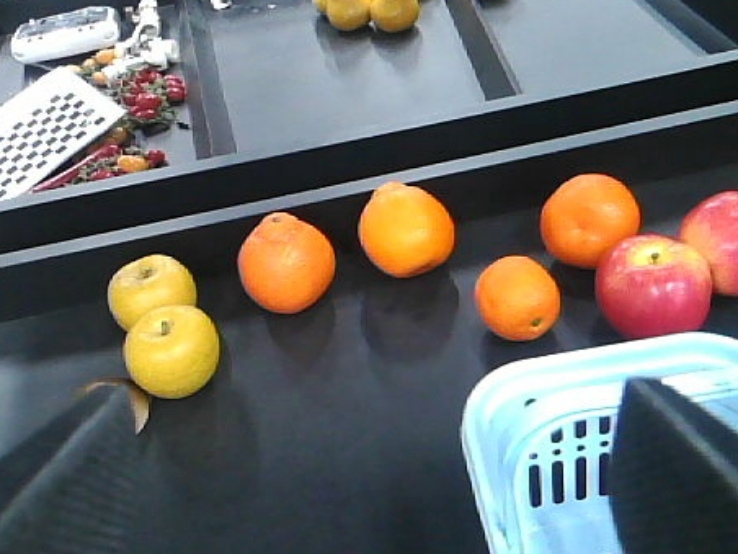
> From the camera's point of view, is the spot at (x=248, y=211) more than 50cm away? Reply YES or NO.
YES
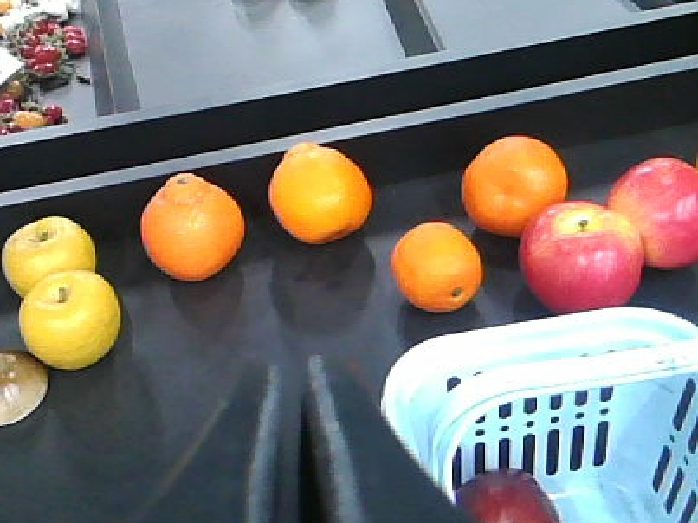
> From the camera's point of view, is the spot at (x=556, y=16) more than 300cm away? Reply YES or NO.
NO
